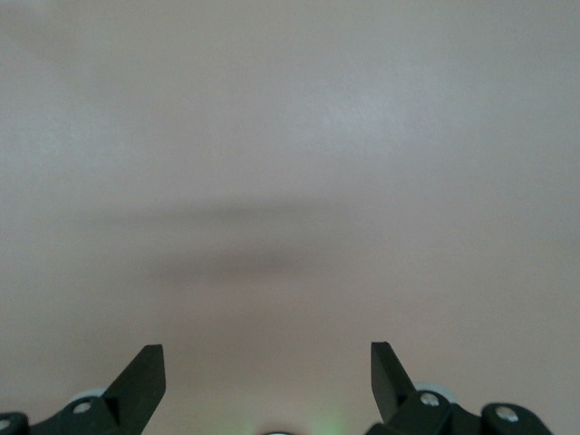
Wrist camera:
How much distance separates the camera from point (255, 145)? Give it in metres.
0.610
Distance of point (396, 361) from the lens? Give it in metres.
0.130
Give the depth of point (418, 391) relative to the camera. Give it in metres.
0.110
